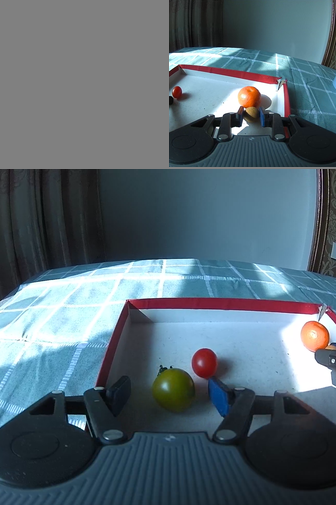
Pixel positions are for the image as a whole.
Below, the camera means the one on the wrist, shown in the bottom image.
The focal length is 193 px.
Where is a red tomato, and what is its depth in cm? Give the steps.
Pixel: (204, 363)
Edges: (199, 377), (209, 348)
Apparent span = sqrt((209 - 199)^2 + (377 - 348)^2) = 31 px
Actual span ≈ 2.8 cm
Distance = focal length * actual span / apparent span = 193 * 2.8 / 31 = 17.4 cm
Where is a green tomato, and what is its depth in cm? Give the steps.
Pixel: (172, 390)
Edges: (153, 381), (194, 397)
Apparent span = sqrt((194 - 153)^2 + (397 - 381)^2) = 44 px
Actual span ≈ 3.3 cm
Distance = focal length * actual span / apparent span = 193 * 3.3 / 44 = 14.5 cm
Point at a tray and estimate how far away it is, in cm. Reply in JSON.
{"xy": [216, 304], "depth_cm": 25.0}
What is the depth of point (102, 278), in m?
0.39
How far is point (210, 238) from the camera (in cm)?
95.6
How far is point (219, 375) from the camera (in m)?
0.19
